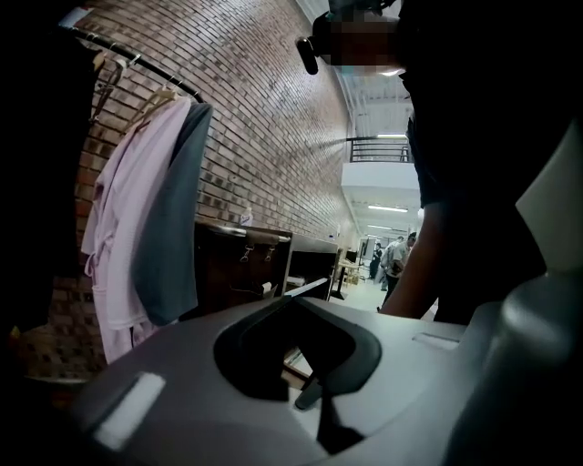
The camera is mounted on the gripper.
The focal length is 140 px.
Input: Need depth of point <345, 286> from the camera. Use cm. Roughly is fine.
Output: 390
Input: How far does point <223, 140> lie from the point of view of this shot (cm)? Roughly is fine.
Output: 68
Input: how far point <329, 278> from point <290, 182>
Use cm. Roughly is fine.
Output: 100
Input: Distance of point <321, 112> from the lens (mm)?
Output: 1704
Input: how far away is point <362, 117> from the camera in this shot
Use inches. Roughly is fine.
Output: 138
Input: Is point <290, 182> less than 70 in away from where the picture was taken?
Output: Yes
